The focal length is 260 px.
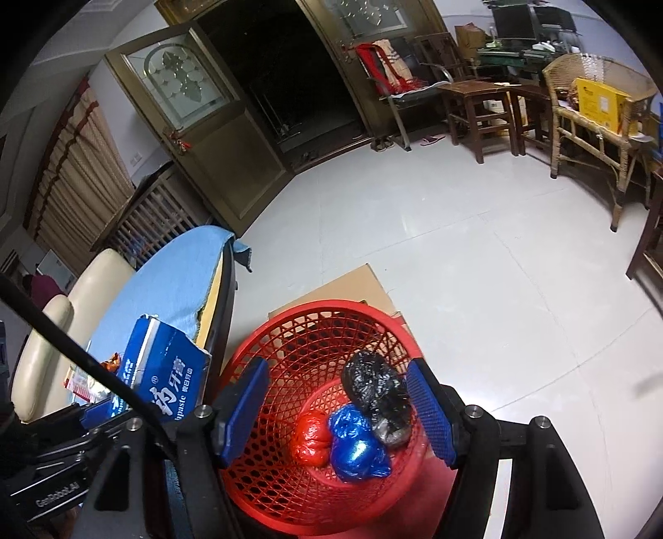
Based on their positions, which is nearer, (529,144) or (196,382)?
(196,382)

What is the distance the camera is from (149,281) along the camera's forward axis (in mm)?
530

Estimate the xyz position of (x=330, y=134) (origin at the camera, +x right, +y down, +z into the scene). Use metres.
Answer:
(-0.069, -2.049, 2.907)

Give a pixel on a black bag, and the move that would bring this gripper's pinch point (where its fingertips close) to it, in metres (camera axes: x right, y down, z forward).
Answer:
[375, 387], offset (0.040, 0.064, 0.118)

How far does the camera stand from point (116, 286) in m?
0.803

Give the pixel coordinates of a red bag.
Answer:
[311, 441]

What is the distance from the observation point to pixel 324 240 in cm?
139.5

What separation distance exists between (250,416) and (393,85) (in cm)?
224.8

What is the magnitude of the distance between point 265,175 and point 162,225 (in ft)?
3.451

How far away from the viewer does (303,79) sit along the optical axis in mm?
2541

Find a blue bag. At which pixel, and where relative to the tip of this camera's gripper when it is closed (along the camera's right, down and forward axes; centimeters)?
(356, 446), offset (2.0, 12.2, 9.6)

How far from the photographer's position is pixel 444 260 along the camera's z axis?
0.953 meters

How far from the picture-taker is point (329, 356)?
0.328 metres

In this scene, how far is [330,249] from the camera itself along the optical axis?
4.331ft

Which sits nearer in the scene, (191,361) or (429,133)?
(191,361)

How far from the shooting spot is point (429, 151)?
158.2cm

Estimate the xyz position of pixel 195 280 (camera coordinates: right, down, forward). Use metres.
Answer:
(-0.226, -0.016, 0.368)

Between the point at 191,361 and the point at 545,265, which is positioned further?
the point at 545,265

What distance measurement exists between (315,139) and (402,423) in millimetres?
3541

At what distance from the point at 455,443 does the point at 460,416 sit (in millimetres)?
11
